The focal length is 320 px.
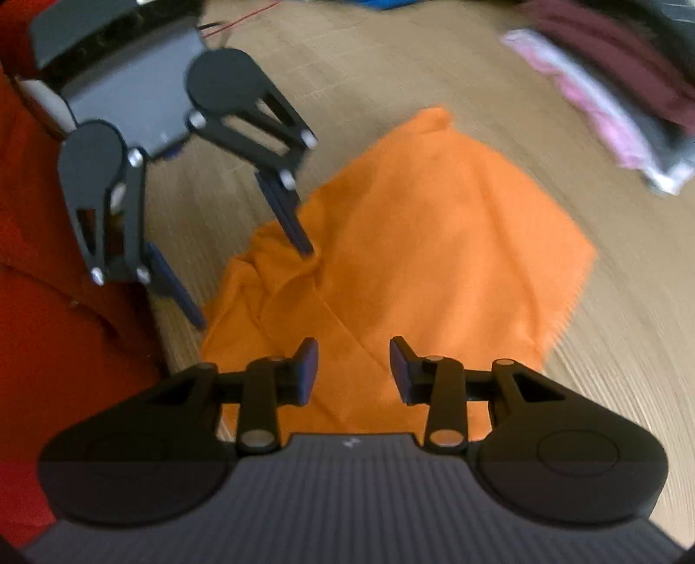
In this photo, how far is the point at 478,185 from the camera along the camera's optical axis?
0.713 feet

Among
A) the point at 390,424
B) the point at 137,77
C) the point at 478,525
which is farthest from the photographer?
the point at 390,424

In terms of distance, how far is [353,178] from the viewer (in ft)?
0.718

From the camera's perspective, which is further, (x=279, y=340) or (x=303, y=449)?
(x=279, y=340)

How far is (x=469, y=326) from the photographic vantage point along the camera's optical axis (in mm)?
186

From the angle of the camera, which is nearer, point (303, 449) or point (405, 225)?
point (303, 449)

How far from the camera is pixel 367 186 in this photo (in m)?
0.214

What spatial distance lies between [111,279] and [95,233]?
0.022 metres

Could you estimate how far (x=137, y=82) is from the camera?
10.0 cm

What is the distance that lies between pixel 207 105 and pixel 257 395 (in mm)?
130

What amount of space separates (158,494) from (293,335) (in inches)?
6.05

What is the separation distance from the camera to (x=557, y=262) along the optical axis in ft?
0.670

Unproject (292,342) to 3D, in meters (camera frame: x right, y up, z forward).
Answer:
(-0.038, -0.033, 0.190)

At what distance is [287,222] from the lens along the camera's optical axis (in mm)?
166

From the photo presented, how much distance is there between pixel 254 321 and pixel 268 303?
0.016m

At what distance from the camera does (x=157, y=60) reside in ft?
0.334

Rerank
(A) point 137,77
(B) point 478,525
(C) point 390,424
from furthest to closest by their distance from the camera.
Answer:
1. (C) point 390,424
2. (A) point 137,77
3. (B) point 478,525

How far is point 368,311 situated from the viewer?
0.624 ft

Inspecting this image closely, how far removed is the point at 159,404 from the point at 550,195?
324 mm

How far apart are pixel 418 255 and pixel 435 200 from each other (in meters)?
0.045

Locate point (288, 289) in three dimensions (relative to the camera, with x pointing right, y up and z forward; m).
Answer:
(-0.042, -0.001, 0.198)

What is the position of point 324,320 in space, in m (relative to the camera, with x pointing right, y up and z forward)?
(-0.019, -0.019, 0.192)

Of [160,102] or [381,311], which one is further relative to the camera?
[381,311]
